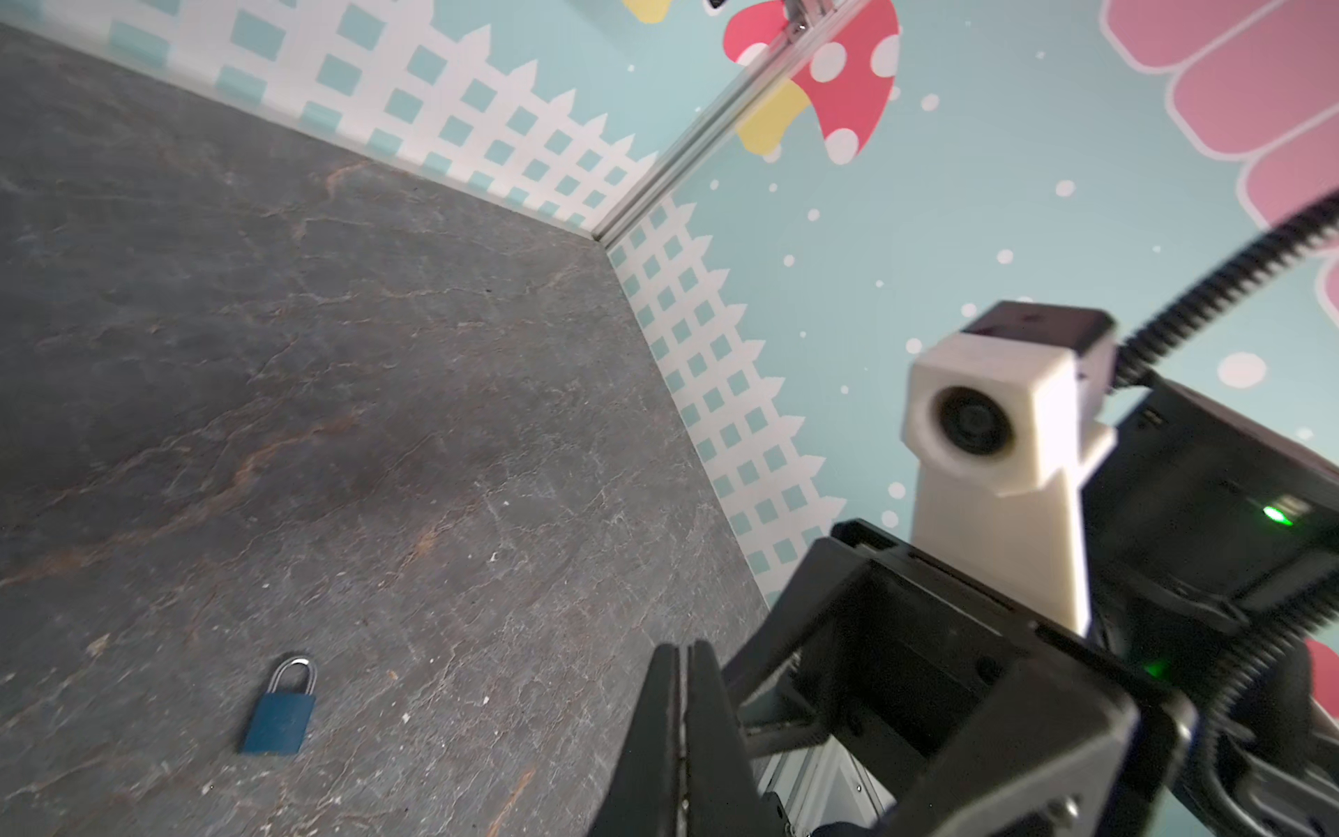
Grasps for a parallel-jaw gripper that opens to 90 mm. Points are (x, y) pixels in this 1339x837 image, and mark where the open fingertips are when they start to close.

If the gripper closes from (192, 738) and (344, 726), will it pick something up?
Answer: Yes

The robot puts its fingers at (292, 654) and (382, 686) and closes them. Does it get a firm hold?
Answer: No

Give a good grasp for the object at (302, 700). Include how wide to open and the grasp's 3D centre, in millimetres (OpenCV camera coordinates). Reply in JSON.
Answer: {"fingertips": [[229, 702], [333, 707]], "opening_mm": 47, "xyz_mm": [-210, 150, 249]}

